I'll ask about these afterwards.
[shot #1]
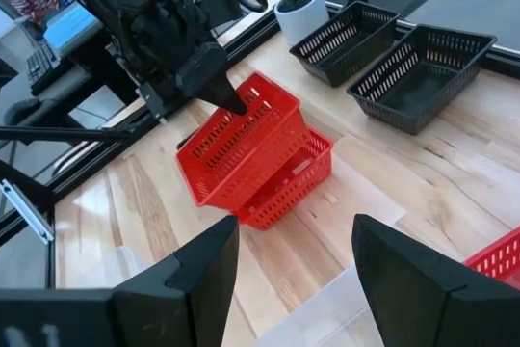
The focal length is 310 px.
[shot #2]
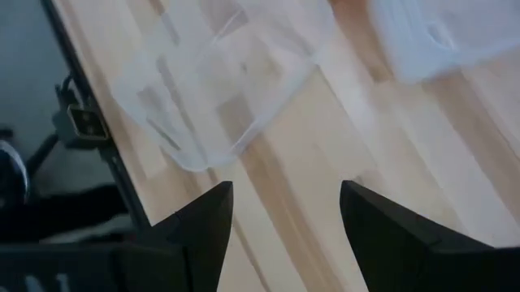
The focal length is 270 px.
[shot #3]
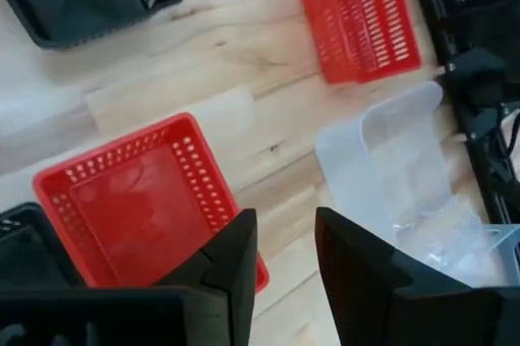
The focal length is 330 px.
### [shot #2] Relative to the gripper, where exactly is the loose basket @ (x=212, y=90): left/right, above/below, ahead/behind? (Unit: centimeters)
7.3 centimeters to the left, 0.7 centimeters up and 23.8 centimeters forward, relative to the hand.

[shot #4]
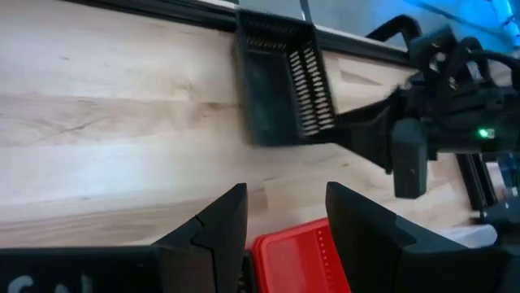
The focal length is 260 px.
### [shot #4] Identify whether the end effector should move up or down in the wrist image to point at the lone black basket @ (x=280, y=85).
The answer is up.

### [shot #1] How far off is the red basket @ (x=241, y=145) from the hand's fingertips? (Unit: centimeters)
33.2 centimeters from the fingertips.

